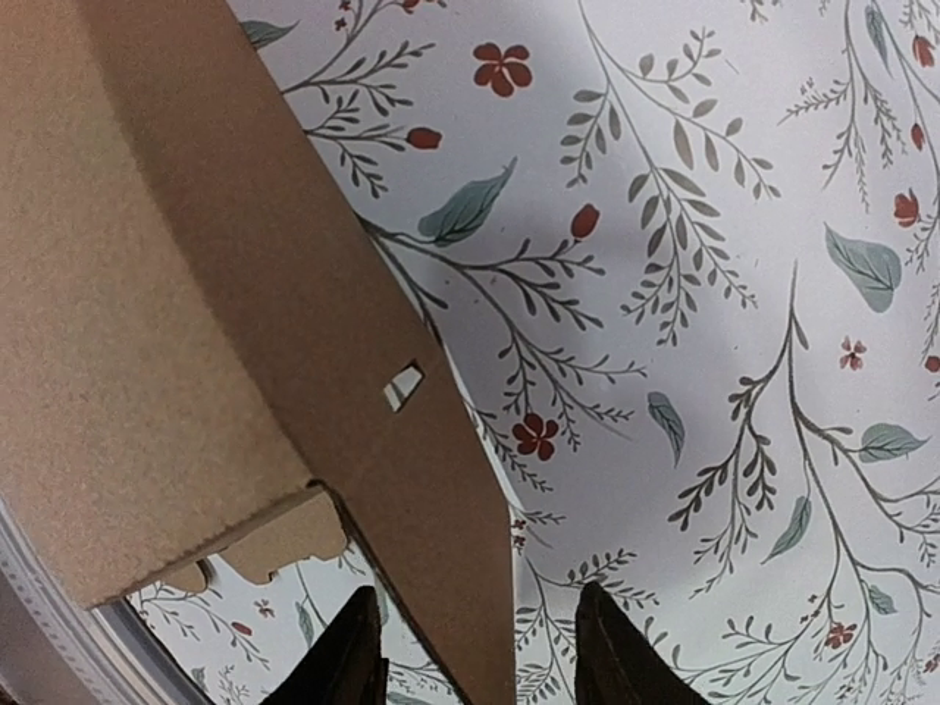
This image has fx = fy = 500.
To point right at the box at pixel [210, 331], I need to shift 3cm to the left and 7cm up.
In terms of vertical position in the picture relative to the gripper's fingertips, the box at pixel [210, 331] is further up.
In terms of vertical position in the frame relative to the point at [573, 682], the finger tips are further up.
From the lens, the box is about 5cm away.
